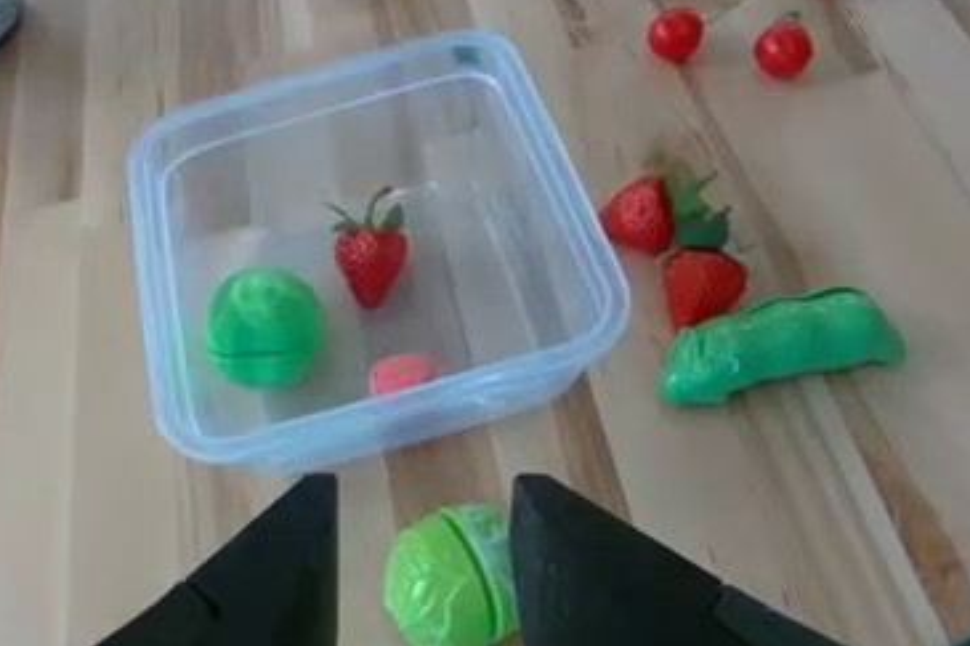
If you cut the photo in half but wanted to keep the green ball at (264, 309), which half would you keep, right or left?
A: left
B: right
A
From the camera's angle, does the green ball head right if it's pushed away from the green pod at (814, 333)?
A: yes
B: no
B
If this photo were printed as a transparency, would the green pod appear on the left or right when viewed face-up?
A: right
B: left
A
